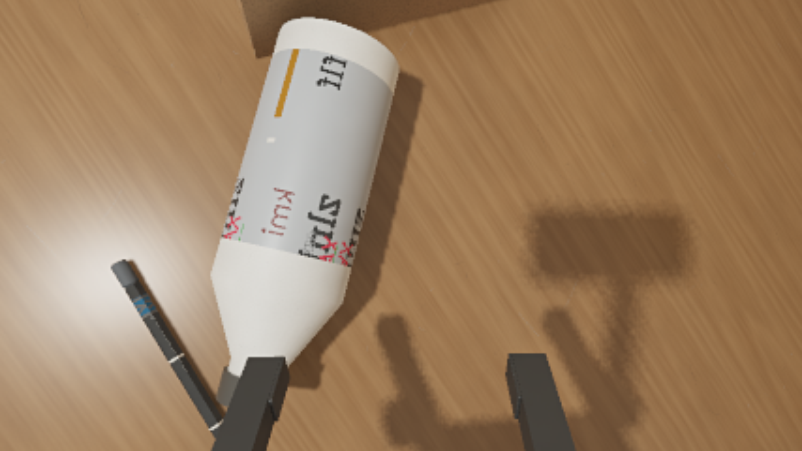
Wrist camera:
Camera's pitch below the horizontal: 78 deg
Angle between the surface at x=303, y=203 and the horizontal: 4 deg
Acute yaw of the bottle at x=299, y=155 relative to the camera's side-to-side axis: 77 deg
